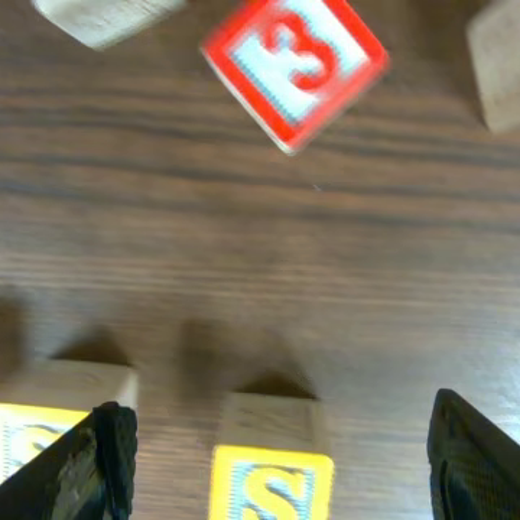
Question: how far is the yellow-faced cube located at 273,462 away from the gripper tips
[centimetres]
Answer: 3.0 cm.

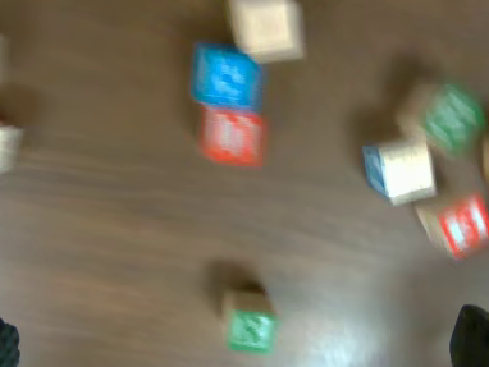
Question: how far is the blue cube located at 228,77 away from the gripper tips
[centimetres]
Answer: 17.3 cm.

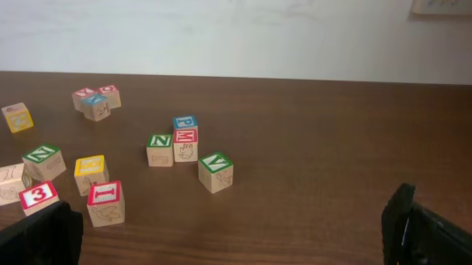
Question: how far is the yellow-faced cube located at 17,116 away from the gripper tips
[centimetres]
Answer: 44.8 cm.

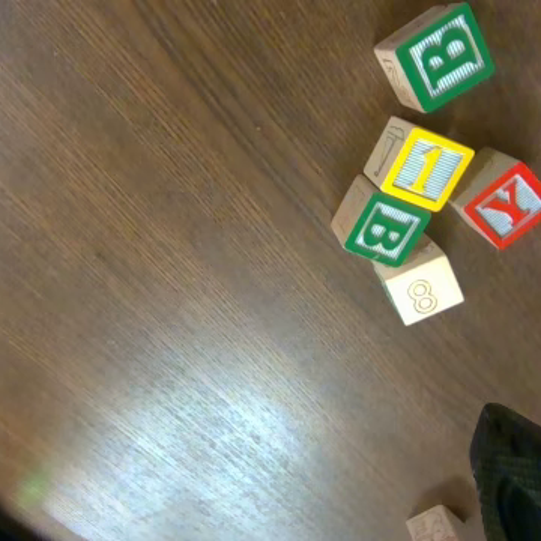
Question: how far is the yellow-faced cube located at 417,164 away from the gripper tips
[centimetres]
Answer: 16.6 cm.

